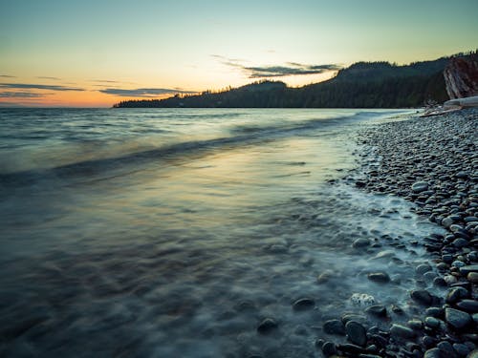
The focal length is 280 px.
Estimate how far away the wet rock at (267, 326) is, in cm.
204.5
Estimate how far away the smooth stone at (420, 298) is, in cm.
220.3
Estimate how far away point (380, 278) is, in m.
2.539
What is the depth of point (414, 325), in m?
1.930
